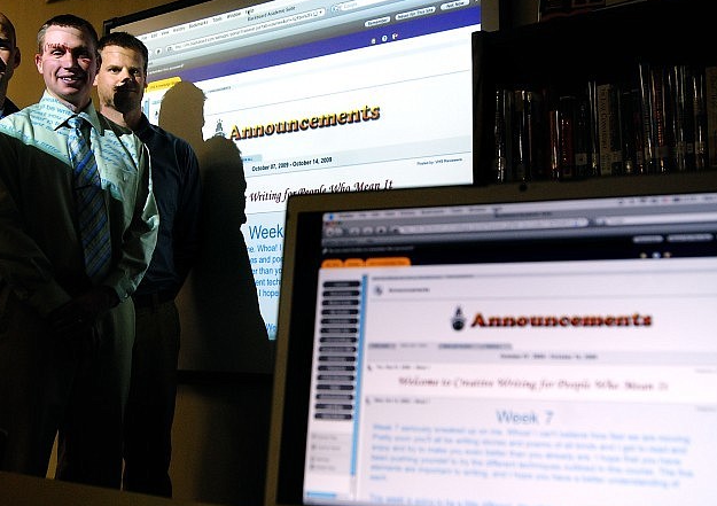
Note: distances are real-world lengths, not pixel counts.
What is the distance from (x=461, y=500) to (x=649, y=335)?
18cm

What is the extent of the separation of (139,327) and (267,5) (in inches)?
44.5

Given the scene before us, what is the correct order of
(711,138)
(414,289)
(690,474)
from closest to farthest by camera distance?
(690,474)
(414,289)
(711,138)

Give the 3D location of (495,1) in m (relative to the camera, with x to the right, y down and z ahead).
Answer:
(0.36, -0.66, 2.05)

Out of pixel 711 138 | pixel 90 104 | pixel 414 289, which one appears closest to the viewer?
pixel 414 289

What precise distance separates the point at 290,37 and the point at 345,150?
0.46m

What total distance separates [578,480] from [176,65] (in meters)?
2.48

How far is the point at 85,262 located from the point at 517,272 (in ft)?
5.65

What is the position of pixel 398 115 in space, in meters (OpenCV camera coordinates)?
(0.11, -0.39, 2.20)

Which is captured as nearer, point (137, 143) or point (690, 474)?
point (690, 474)

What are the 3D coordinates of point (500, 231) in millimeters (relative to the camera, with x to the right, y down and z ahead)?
(115, -18, 636)

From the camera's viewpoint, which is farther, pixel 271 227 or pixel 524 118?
pixel 271 227

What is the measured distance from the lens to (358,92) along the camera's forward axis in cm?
230

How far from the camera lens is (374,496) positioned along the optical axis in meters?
0.61

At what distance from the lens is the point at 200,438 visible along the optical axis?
266cm

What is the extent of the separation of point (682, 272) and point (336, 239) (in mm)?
280

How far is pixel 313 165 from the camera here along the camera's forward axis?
2.38 metres

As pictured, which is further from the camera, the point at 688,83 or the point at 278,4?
the point at 278,4

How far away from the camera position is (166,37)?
9.15 ft

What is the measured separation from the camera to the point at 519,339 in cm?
60

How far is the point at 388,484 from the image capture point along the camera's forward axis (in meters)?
0.61

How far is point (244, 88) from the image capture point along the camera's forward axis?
2582 mm

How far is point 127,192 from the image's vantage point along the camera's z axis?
88.8 inches
